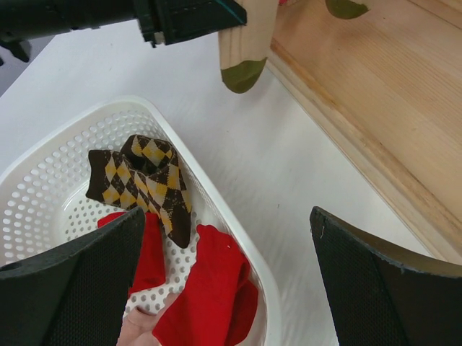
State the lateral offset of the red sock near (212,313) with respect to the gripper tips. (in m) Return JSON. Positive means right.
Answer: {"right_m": -0.013}
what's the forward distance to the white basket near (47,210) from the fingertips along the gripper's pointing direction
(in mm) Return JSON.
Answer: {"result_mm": 132}
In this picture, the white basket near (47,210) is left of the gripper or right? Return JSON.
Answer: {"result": "left"}
